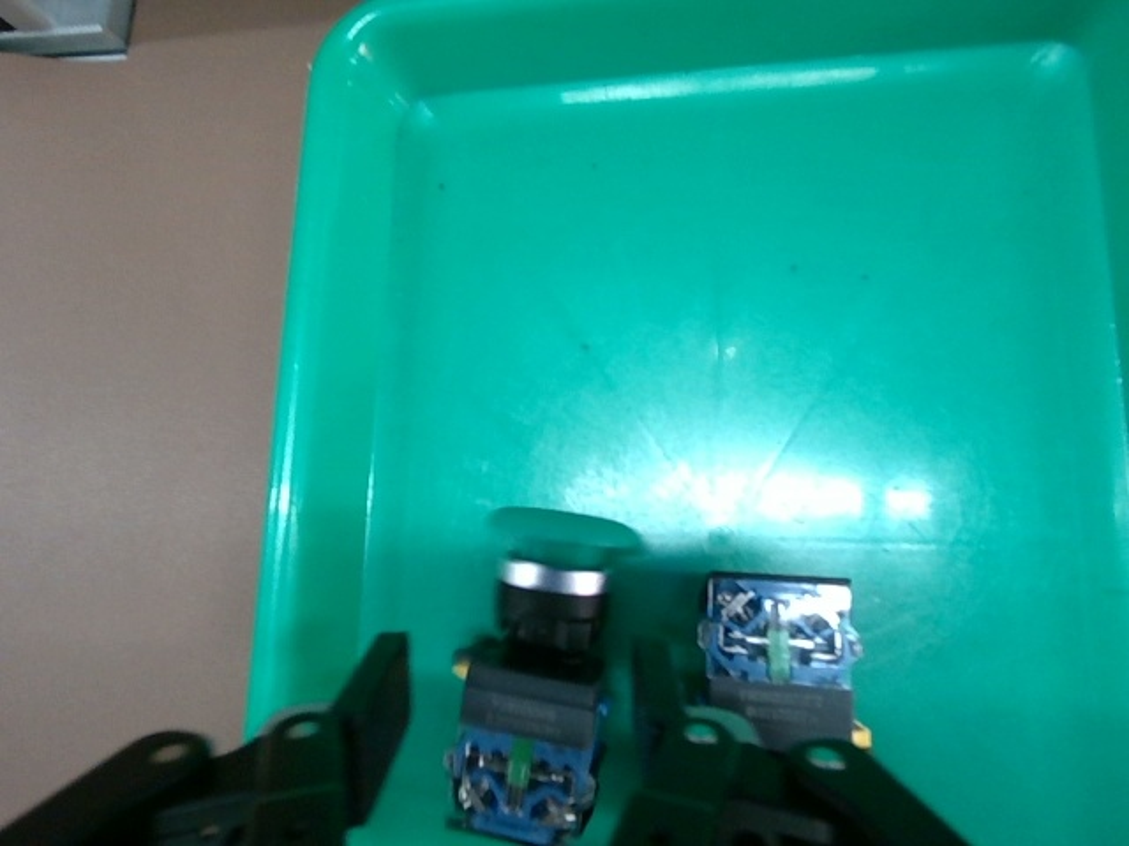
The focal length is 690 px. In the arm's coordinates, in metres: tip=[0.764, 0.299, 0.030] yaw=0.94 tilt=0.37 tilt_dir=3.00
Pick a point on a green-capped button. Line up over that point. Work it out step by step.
Green-capped button: pixel (538, 633)
Going straight down, the gripper lands at: (524, 673)
Gap right in the image ≈ 0.004 m
Gap up in the image ≈ 0.009 m
Image right, in the arm's axes = (cos(yaw), sin(yaw)) = (cos(0.94), sin(0.94)) = (0.590, 0.808)
Image up, in the arm's axes = (-sin(yaw), cos(yaw)) = (-0.808, 0.590)
Move = gap right * image right + gap up * image up = 0.004 * (0.590, 0.808) + 0.009 * (-0.808, 0.590) = (-0.005, 0.009) m
Target = tip + move = (0.764, 0.299) + (-0.005, 0.009) = (0.759, 0.308) m
Distance to move = sqrt((-0.005)^2 + 0.009^2) = 0.010 m
Lined up before the move (within 0.02 m)? 0.010 < 0.02, so yes
